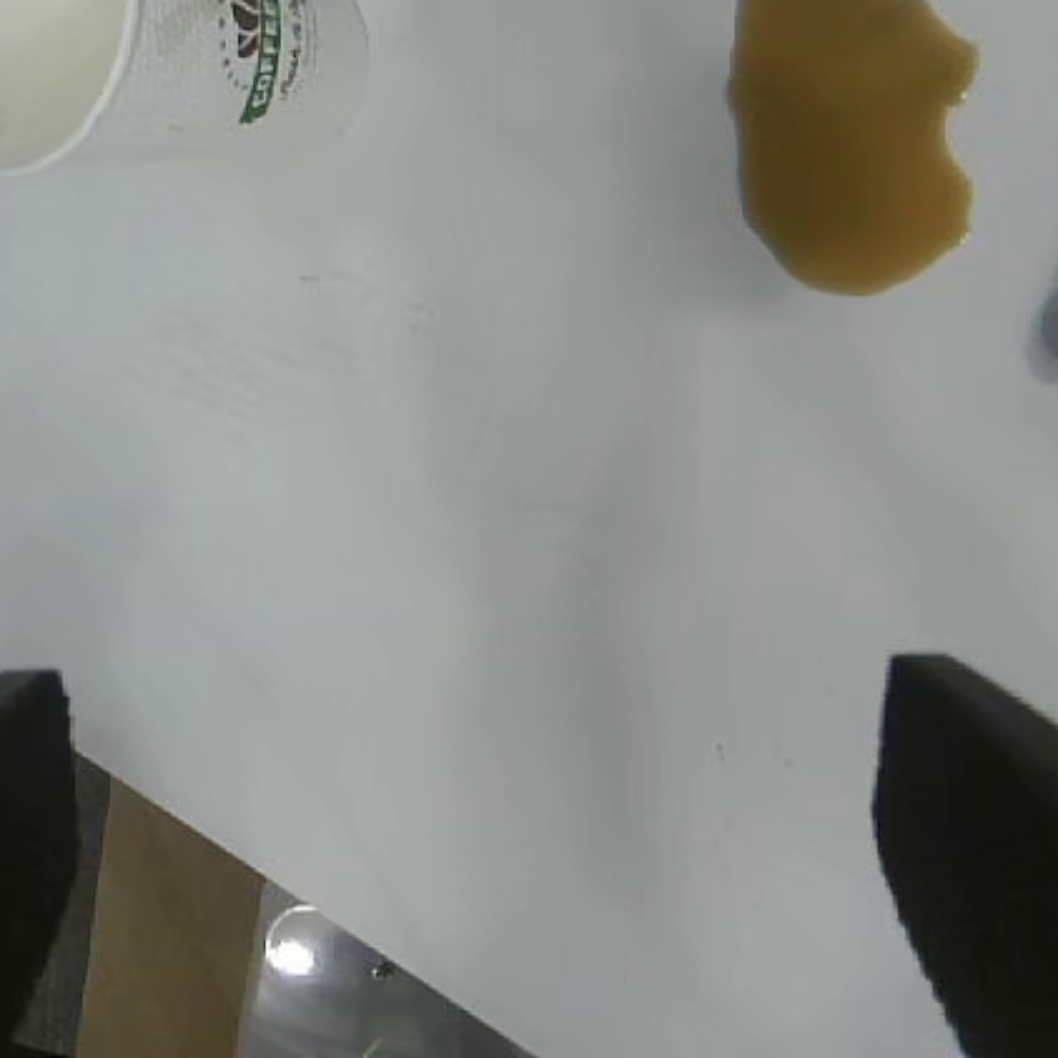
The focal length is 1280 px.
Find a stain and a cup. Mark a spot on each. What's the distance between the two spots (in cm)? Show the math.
Stain: pixel (848, 81), depth ~ 32.1 cm
Cup: pixel (78, 16), depth ~ 33.6 cm
Offset across the image ~ 19.6 cm
Depth offset = 33.6 - 32.1 = 1.5 cm
Distance = sqrt(offset across the image**2 + depth offset**2) = sqrt(19.6**2 + 1.5**2) = 19.7 cm
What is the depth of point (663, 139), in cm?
35.2
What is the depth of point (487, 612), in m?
0.389
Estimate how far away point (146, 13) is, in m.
0.276
